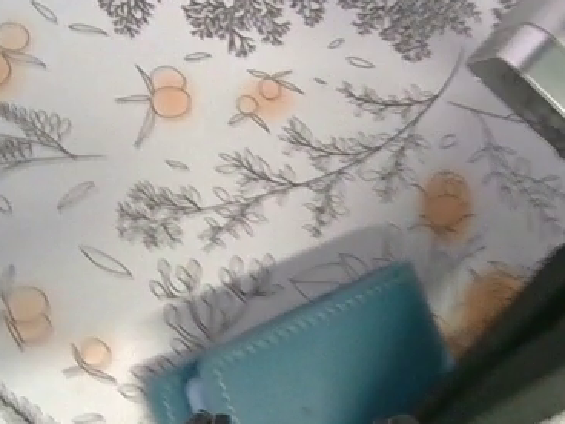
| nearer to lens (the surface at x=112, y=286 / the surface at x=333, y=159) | The surface at x=112, y=286 |
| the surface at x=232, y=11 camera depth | 7.8 inches |
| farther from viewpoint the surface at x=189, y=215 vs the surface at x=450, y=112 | The surface at x=450, y=112 |
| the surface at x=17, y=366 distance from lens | 6.3 inches |
